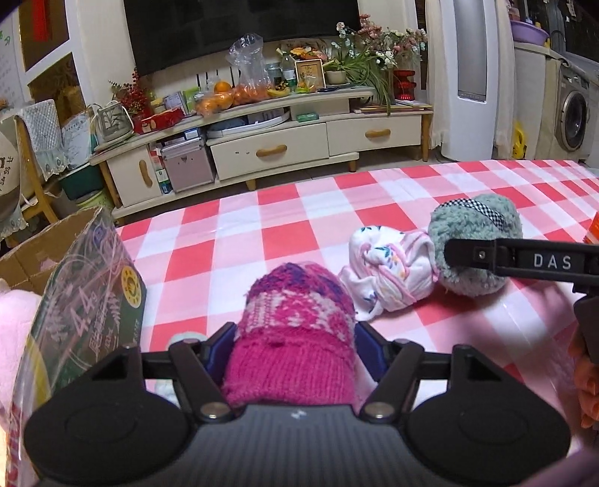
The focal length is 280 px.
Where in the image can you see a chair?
(34, 168)

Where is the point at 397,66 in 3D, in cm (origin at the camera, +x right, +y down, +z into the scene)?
(48.6, -95.3, 105.0)

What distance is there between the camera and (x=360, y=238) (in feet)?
0.592

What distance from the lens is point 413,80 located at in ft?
3.692

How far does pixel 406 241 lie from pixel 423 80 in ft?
4.705

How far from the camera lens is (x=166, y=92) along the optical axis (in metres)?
1.030

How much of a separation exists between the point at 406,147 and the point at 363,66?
44.8 centimetres

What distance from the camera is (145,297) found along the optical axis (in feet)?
0.709

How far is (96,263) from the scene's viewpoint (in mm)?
143

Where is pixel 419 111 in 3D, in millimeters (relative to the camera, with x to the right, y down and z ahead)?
(552, -681, 1046)

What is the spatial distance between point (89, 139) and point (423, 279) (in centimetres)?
150.1

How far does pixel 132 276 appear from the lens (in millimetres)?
197

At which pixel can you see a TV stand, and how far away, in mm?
(285, 142), 1052 mm

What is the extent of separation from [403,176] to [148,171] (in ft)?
3.535

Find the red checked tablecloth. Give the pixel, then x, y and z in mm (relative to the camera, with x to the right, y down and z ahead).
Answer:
(262, 232), at (-34, -29, 267)

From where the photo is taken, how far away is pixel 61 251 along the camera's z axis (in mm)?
178

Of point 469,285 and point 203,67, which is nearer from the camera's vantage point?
point 469,285

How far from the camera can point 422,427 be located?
0.171 ft

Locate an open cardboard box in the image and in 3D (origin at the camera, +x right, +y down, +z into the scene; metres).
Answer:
[67, 269], at (-0.121, 0.004, 0.110)

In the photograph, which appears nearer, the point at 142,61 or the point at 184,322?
the point at 184,322
